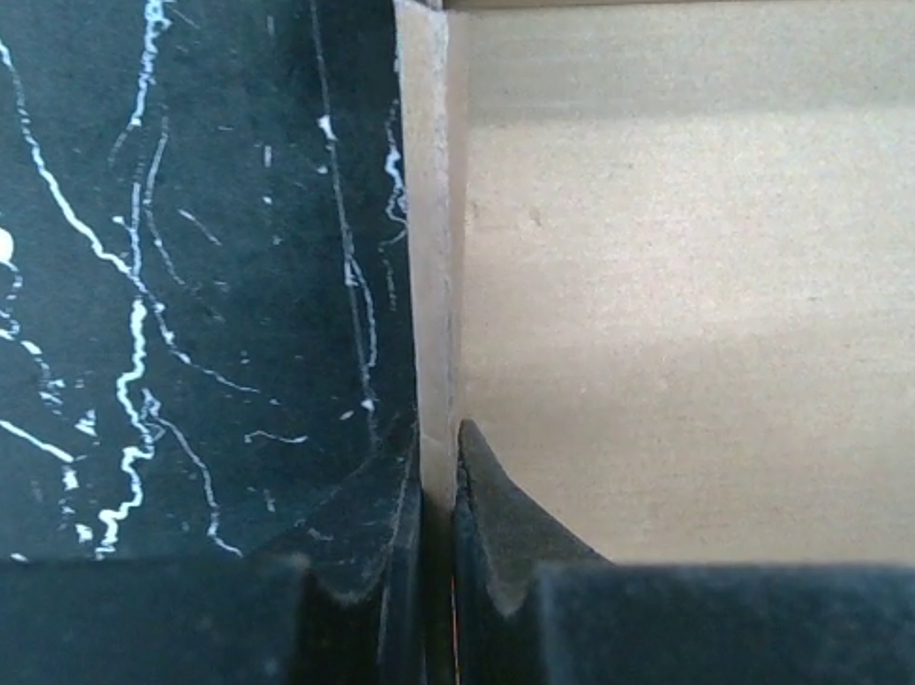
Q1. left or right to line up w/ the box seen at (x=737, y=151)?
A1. right

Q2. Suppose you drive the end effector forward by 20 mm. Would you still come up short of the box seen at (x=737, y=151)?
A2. yes

